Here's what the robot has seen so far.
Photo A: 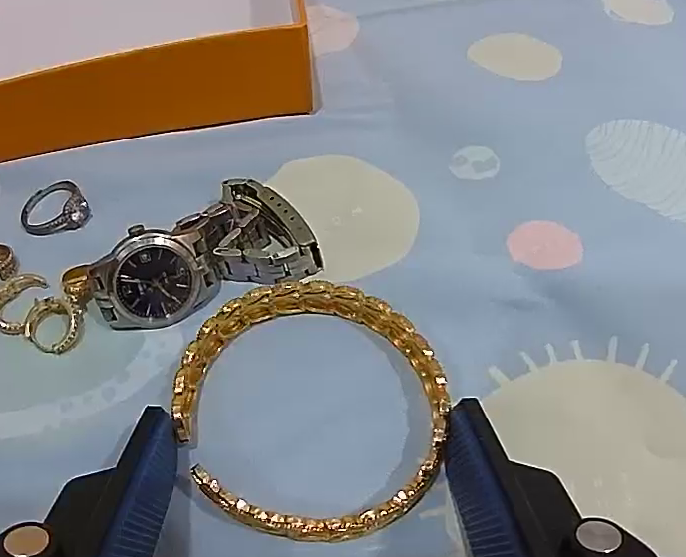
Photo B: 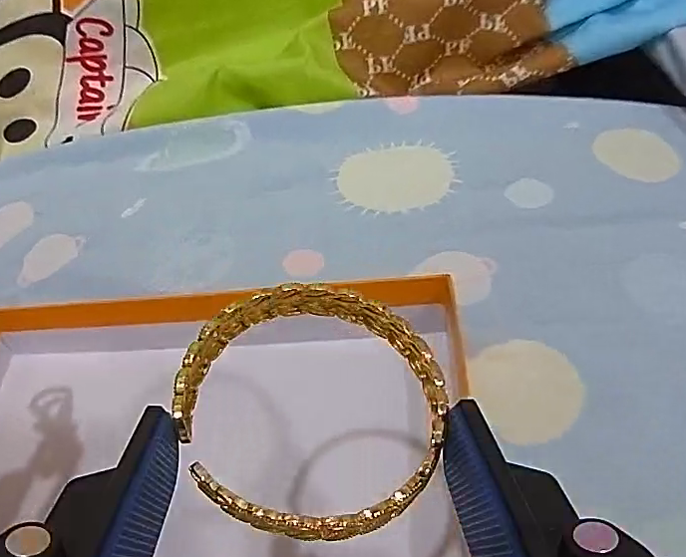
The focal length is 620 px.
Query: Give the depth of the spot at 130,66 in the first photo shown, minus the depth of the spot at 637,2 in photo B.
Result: -182 mm
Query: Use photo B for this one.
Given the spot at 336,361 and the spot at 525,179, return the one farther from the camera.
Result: the spot at 525,179
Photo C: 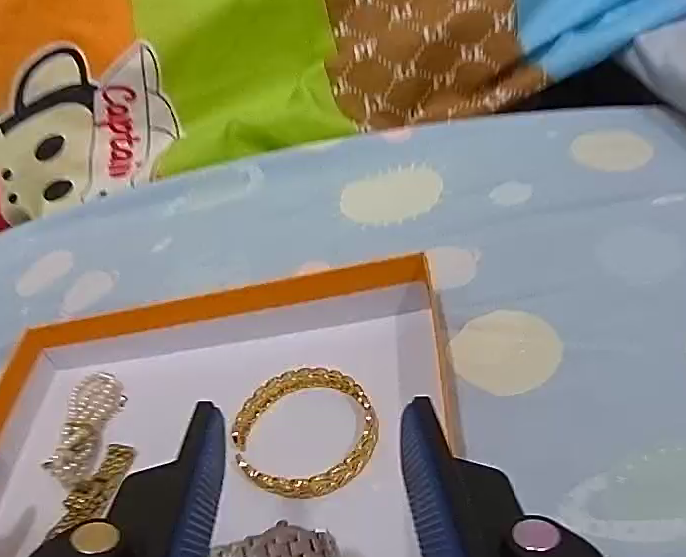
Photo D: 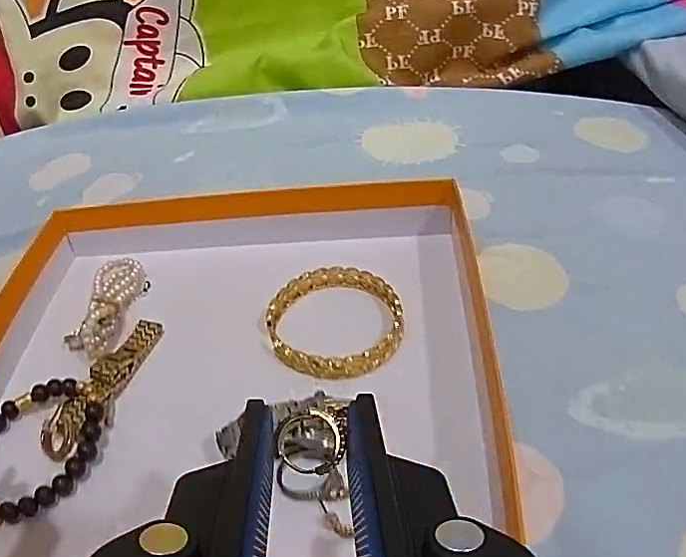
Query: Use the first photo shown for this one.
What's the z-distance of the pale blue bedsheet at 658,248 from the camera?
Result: about 150 mm
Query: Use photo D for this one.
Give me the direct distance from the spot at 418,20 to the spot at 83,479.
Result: about 381 mm
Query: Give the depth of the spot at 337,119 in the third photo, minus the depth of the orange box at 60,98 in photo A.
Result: 242 mm
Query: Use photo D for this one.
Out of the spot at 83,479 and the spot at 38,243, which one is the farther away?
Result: the spot at 38,243
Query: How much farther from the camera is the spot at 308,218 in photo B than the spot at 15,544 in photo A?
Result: 237 mm
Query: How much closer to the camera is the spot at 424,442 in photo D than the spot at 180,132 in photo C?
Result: 249 mm
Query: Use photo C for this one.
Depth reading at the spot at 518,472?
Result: about 199 mm
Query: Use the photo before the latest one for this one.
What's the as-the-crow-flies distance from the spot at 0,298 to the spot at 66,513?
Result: about 215 mm
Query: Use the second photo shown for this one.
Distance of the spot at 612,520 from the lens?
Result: about 178 mm
